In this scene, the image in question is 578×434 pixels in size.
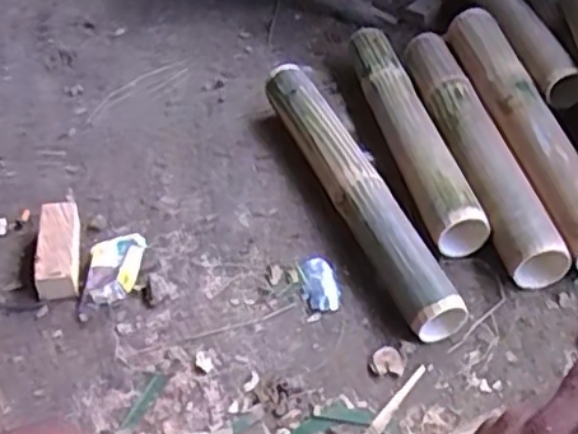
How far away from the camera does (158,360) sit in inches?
35.60

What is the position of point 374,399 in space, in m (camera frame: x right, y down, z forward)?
(0.094, 0.199, 0.846)

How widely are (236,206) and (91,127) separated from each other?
12.90 inches

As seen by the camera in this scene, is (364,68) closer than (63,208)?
No

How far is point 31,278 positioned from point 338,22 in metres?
0.848

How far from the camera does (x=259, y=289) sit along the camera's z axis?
978 millimetres

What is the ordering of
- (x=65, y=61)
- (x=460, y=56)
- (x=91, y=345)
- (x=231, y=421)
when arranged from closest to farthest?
1. (x=231, y=421)
2. (x=91, y=345)
3. (x=460, y=56)
4. (x=65, y=61)

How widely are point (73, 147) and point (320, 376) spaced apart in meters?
0.582

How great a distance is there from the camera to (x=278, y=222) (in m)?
1.047

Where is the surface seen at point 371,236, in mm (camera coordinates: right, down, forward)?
(100, 23, 945)

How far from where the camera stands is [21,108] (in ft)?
4.335

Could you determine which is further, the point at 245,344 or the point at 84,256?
the point at 84,256

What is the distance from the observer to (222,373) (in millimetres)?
881

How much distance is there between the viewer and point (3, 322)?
38.47 inches

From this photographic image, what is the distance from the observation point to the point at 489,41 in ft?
3.860

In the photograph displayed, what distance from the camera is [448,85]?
1.150 metres

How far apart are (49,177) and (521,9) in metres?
0.813

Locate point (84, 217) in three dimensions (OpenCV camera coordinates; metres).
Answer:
(-0.284, 0.000, 1.093)

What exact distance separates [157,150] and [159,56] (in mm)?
343

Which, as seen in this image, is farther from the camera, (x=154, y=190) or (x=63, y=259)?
(x=154, y=190)

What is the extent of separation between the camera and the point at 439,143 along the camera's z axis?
1077 millimetres

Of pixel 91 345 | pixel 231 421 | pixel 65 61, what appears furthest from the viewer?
pixel 65 61

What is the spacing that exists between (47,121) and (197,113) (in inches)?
9.83
